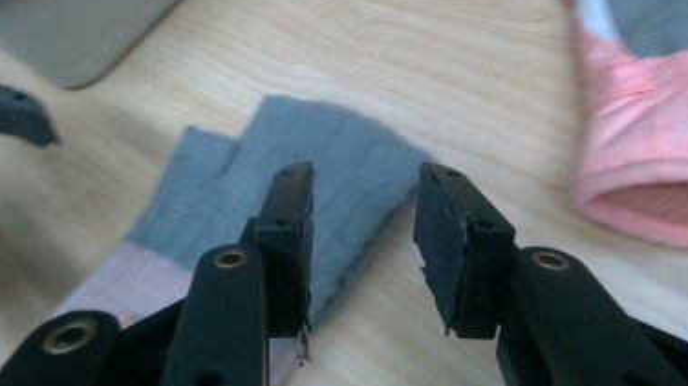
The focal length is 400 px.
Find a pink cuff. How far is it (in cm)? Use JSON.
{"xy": [646, 187], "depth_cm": 13.4}
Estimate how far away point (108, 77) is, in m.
0.26
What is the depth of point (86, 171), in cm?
23.1
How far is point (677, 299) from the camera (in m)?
0.15
